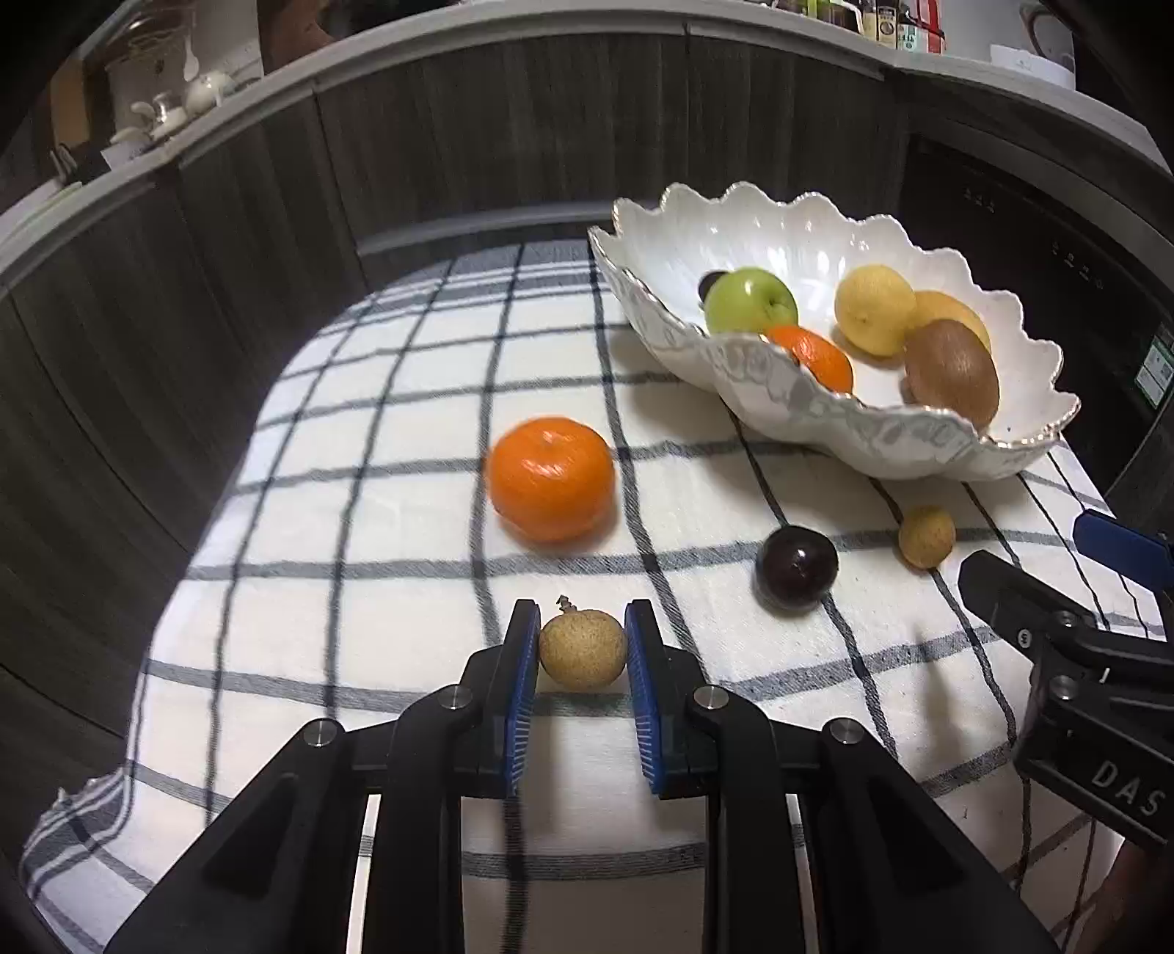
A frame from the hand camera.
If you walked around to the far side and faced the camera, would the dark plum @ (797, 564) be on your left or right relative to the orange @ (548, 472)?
left
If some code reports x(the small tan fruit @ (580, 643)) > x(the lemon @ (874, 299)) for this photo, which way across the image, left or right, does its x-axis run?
left
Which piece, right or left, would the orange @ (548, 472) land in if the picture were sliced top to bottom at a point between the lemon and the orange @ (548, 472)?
left
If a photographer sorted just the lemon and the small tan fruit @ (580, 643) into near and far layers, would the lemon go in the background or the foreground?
the background
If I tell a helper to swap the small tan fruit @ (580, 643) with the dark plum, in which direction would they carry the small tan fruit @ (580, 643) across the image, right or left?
right
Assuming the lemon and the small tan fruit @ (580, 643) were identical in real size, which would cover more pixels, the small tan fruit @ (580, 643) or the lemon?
the small tan fruit
